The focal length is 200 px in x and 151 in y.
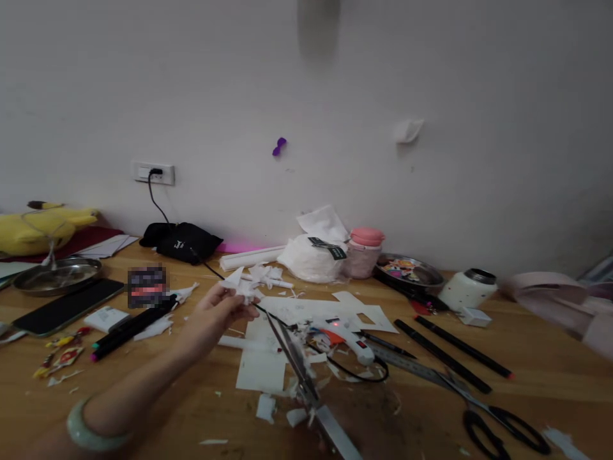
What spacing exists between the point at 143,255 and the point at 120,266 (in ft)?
0.221

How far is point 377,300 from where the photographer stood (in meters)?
0.528

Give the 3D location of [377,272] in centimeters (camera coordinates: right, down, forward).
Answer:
(20.3, 16.8, 64.6)

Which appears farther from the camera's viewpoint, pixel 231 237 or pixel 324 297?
pixel 231 237

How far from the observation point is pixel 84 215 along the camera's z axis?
18.02 inches

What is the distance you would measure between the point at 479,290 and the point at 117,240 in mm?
958

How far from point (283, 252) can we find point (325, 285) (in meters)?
0.156

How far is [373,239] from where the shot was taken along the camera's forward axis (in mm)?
558

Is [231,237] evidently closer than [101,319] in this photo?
No

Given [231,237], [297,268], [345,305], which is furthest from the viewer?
[231,237]

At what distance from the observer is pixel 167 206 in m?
0.553

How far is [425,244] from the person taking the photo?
0.671 meters

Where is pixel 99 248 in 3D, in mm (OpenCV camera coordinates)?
(-571, 69, 469)

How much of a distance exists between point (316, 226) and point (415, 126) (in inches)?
14.95

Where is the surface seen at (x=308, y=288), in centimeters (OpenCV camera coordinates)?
(0.2, 19.3, 51.0)

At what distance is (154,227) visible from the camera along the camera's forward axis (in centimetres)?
49.1

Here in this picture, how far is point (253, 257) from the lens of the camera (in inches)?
21.14

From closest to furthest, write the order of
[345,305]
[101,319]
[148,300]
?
[101,319] → [148,300] → [345,305]

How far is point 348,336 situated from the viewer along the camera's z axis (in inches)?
14.56

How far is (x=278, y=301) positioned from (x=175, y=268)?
28.8 cm

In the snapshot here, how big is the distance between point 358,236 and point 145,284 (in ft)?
1.803

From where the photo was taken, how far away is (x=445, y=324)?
505mm
